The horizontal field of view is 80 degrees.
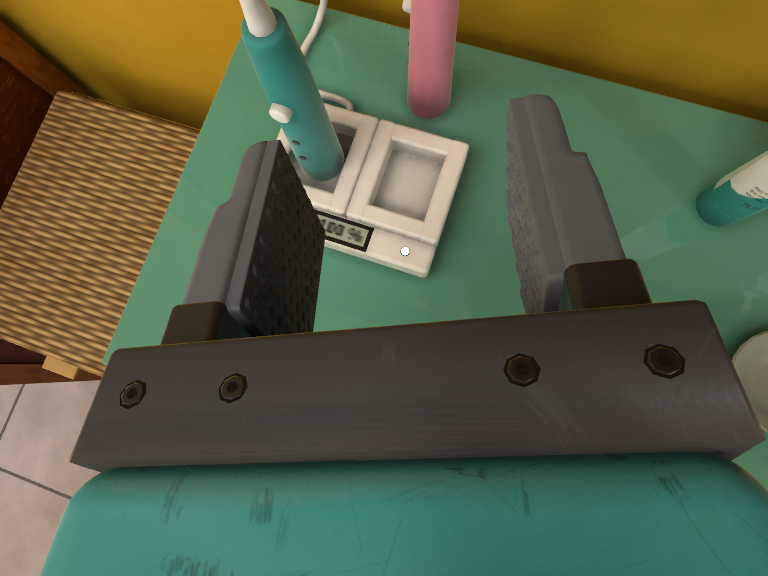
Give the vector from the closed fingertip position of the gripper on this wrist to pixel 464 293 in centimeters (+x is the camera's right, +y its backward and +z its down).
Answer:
(5.5, -21.5, 3.5)

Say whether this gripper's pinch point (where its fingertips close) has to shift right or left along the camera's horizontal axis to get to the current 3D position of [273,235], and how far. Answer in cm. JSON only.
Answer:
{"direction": "left", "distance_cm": 3.1}

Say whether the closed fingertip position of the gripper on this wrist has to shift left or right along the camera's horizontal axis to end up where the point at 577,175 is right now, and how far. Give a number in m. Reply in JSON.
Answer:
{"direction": "right", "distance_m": 0.032}

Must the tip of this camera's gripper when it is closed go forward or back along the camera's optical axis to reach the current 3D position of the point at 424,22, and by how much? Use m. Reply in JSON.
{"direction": "forward", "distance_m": 0.141}

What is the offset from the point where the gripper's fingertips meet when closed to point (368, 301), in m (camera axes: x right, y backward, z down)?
(-0.017, -0.218, 0.042)

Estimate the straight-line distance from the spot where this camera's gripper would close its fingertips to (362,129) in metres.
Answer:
0.23

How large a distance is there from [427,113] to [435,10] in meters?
0.10

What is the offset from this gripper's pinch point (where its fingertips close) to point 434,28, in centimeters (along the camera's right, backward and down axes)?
(2.5, -14.4, -12.4)

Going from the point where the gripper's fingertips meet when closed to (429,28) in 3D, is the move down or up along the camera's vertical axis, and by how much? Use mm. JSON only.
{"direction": "up", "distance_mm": 124}

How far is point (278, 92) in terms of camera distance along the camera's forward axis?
9.51 inches

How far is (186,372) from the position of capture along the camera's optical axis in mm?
74

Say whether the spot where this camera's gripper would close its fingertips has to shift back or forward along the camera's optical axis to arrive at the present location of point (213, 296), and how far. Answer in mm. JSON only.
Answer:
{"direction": "back", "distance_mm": 37}

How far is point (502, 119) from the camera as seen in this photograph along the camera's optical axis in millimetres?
364

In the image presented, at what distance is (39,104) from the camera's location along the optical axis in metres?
0.73

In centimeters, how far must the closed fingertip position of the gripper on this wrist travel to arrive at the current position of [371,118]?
23.4

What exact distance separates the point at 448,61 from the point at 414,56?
0.02m

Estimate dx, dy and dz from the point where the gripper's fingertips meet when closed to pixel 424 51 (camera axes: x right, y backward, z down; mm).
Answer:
(21, -164, -120)

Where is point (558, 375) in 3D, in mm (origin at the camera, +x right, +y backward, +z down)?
(23, -61, 12)

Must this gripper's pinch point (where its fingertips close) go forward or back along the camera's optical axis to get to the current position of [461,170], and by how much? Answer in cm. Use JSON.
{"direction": "forward", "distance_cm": 20.6}
